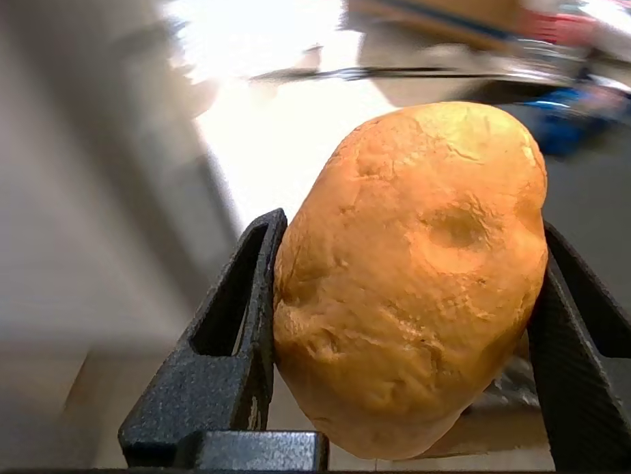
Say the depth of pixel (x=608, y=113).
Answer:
45.8 cm.
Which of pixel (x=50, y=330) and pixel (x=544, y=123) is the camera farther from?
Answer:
Pixel (x=544, y=123).
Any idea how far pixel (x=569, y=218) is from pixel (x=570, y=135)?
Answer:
10.2 cm.
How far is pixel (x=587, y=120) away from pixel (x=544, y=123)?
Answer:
4.8 cm.
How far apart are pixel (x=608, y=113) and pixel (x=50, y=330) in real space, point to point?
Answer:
58.8 cm.
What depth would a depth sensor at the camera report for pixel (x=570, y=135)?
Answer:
45.6 cm.
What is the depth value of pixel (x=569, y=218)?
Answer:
41.9 cm.
